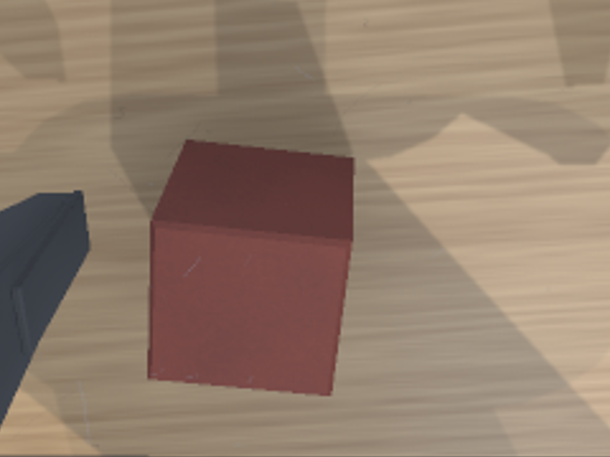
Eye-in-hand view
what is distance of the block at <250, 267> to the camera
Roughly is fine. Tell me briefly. From the lens, the block at <250, 267> is about 132 mm away.
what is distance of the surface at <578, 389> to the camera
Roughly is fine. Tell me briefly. From the lens, the surface at <578, 389> is about 179 mm away.
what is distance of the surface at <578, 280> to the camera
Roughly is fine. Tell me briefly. From the lens, the surface at <578, 280> is about 165 mm away.
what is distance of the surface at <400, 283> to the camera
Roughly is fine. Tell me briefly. From the lens, the surface at <400, 283> is about 168 mm away.
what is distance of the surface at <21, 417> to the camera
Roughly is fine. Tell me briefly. From the lens, the surface at <21, 417> is about 191 mm away.
